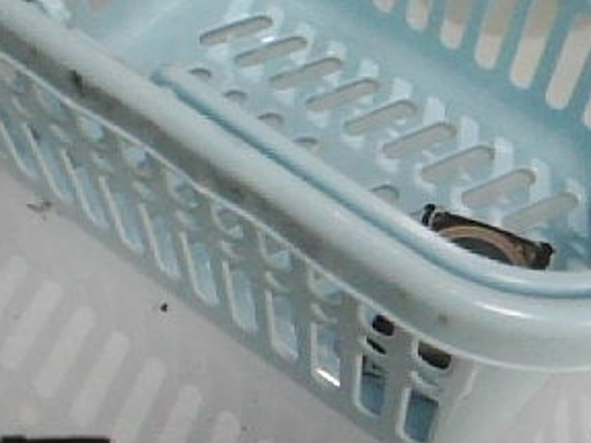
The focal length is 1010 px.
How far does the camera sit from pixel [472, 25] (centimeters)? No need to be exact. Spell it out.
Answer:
forty-five centimetres
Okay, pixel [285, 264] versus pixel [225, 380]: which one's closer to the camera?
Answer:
pixel [285, 264]
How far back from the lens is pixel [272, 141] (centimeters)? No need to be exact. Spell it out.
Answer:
twenty-four centimetres
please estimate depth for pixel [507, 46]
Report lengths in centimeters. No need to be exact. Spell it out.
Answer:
forty-five centimetres
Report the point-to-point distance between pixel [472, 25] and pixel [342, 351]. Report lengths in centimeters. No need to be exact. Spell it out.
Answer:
eighteen centimetres
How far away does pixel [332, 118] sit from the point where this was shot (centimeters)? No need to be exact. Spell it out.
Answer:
forty-seven centimetres
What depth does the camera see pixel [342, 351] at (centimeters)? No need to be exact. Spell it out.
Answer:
thirty-four centimetres
